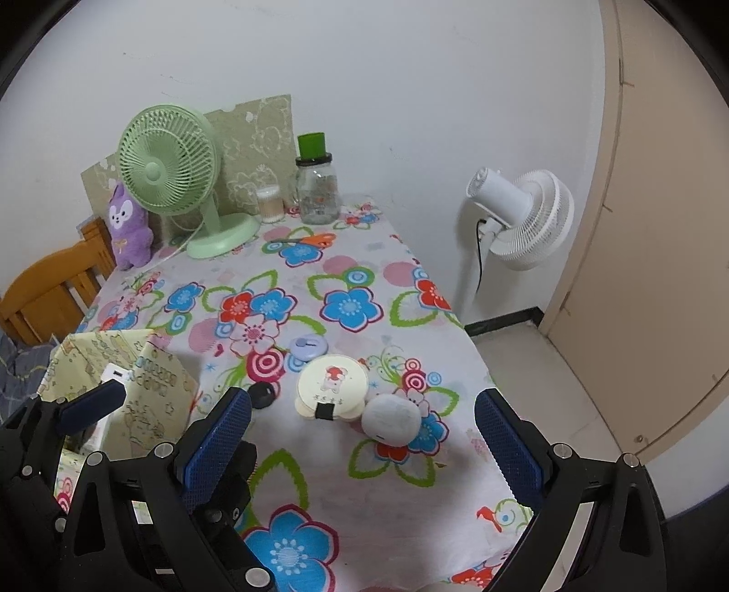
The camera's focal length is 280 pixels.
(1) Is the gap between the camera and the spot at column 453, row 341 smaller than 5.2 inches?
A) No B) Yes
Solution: A) No
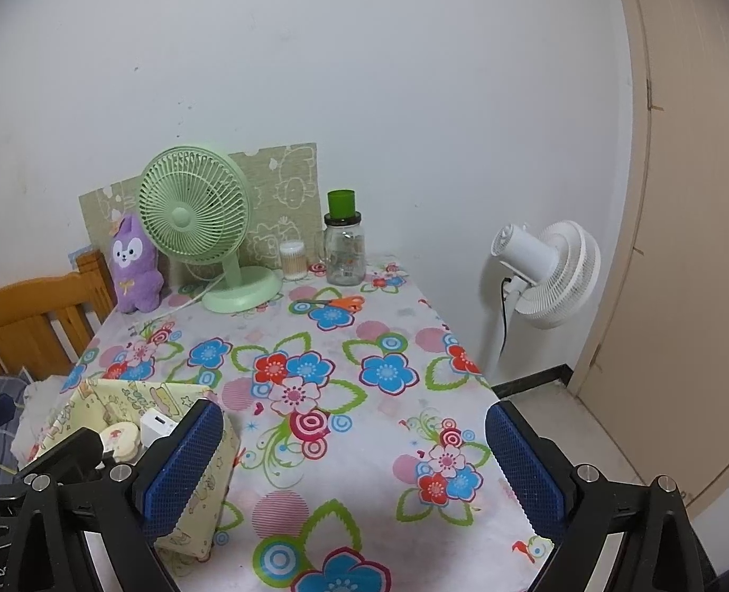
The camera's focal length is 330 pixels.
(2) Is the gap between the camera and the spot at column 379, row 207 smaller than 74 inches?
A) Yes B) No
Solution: A) Yes
